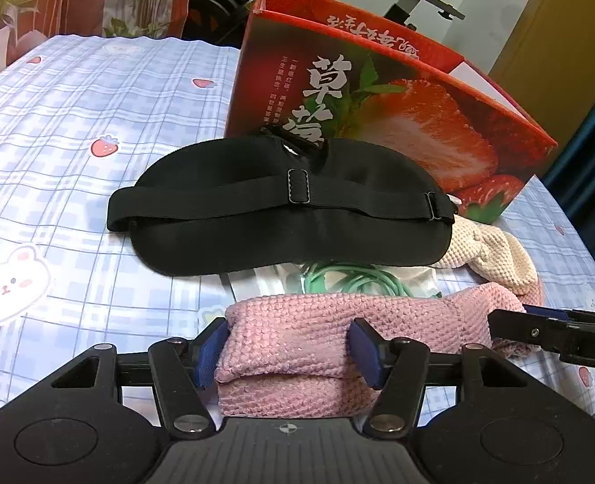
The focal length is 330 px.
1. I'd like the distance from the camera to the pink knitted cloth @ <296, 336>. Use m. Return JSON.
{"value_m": 0.139}
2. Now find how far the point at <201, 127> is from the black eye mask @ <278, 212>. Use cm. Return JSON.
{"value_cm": 15.1}
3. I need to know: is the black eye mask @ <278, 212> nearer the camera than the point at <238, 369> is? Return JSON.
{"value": false}
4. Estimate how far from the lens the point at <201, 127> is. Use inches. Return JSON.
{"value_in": 11.2}
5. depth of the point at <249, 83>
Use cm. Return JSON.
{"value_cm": 21.0}
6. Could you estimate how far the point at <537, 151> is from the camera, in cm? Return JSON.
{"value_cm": 25.4}
